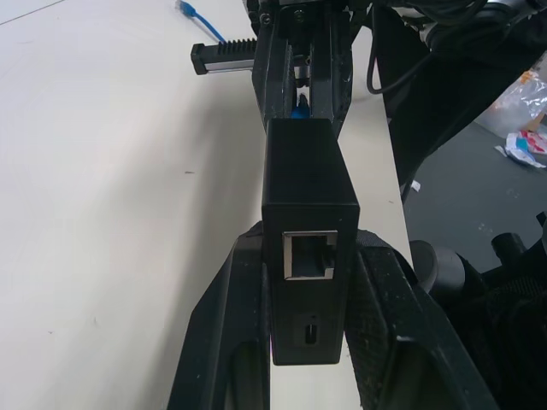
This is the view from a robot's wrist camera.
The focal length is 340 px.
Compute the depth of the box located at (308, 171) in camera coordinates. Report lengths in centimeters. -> 7.9 cm
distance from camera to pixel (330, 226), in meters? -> 0.069 m
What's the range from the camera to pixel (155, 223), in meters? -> 0.194 m
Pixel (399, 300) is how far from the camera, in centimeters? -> 6.3 cm
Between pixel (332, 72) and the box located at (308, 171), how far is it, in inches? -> 2.7 in
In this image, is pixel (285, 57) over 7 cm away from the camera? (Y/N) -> Y
